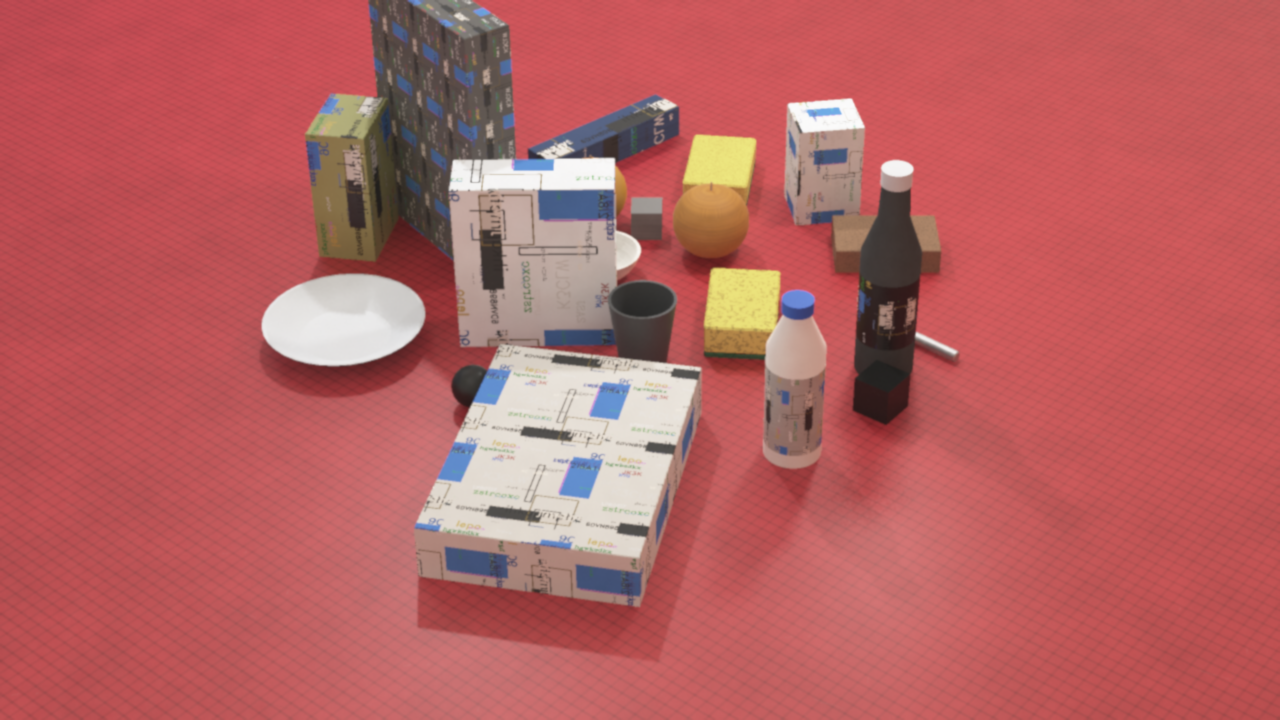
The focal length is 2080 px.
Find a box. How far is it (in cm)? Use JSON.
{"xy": [534, 251], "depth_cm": 207.7}
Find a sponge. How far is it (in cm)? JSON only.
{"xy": [721, 163], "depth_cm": 238.3}
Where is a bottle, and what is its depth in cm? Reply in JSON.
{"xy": [889, 277], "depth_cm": 201.2}
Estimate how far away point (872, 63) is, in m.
2.65
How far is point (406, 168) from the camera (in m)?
2.29
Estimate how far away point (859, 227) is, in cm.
227.3
